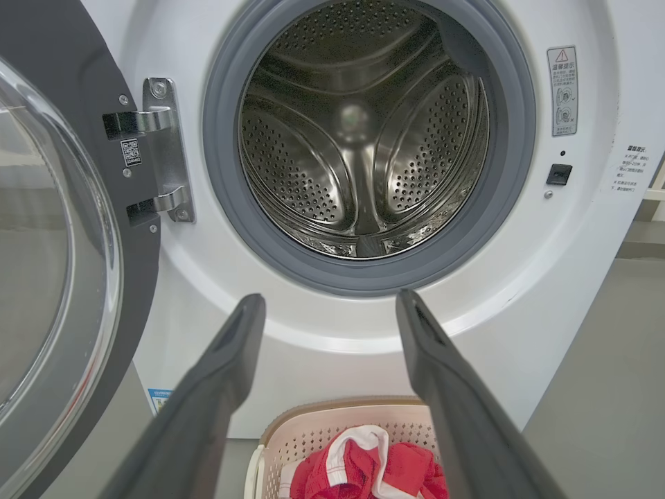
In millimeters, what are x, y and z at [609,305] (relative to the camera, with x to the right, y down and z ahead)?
(721, 148, 843)

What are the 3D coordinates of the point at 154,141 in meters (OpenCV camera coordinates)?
(-0.149, -0.091, 0.279)

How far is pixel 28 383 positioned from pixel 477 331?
0.411m

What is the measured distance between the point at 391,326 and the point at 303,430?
0.180 meters

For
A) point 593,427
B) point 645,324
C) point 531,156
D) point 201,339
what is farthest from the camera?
point 645,324

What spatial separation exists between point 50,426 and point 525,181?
1.357ft

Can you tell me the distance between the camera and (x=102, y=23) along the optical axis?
24.5cm

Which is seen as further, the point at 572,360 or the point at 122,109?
the point at 572,360

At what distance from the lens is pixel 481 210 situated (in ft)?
1.144

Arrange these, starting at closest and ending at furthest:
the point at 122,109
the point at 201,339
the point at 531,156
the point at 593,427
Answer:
the point at 122,109
the point at 531,156
the point at 201,339
the point at 593,427

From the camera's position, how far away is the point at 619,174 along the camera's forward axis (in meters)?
0.307

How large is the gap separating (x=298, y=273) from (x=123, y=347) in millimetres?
174

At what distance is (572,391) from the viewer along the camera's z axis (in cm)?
61.6

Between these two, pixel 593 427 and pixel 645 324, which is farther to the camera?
pixel 645 324

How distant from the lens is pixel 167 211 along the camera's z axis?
1.098 ft

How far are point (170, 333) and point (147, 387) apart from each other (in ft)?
0.380

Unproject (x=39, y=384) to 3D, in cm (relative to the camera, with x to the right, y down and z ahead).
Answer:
(-17.0, 7.9, 19.4)

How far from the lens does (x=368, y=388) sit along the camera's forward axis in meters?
0.457

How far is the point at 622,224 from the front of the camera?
0.334m

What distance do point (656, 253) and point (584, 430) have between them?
89.4 centimetres

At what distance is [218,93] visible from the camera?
279mm

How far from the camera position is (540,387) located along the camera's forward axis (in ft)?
1.514

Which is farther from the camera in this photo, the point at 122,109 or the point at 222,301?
the point at 222,301
